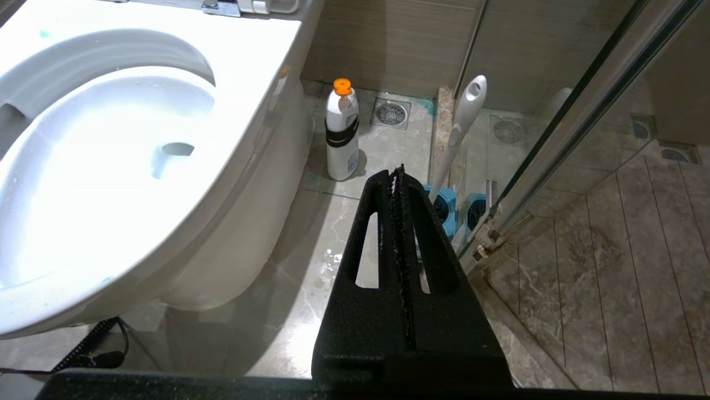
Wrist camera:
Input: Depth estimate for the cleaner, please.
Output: 71.0 cm.
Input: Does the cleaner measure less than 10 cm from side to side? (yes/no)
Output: Yes.
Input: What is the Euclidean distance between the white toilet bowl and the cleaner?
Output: 40.1 cm.
